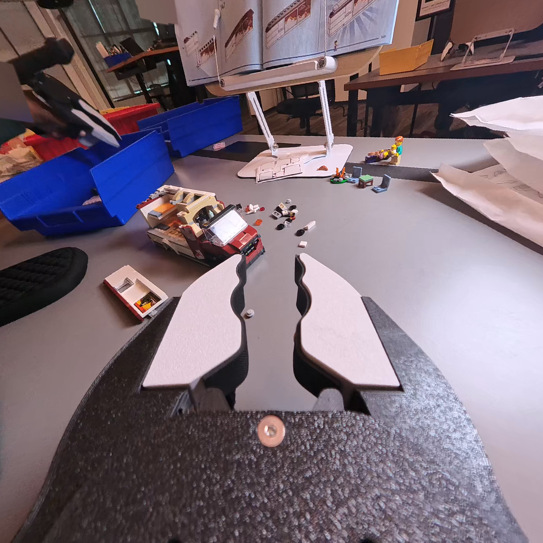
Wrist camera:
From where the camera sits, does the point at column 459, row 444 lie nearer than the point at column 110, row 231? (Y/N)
Y
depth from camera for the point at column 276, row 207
~14.4 in
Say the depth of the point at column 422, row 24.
~97.1 in
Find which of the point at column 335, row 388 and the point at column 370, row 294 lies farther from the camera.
the point at column 370, row 294
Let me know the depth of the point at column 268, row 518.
~1.5 in
